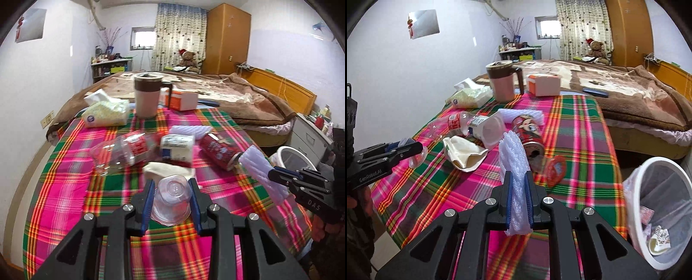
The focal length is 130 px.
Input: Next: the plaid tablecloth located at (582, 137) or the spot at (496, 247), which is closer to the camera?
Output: spot at (496, 247)
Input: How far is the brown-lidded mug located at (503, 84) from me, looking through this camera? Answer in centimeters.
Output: 38.7
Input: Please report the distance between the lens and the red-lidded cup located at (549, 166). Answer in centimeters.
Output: 16.3
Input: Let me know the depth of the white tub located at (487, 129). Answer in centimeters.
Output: 24.2
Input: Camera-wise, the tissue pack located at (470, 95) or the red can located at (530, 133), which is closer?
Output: red can
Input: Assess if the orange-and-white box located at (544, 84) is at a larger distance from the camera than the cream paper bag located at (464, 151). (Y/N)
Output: Y.
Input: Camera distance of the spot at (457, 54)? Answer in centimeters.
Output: 129.3
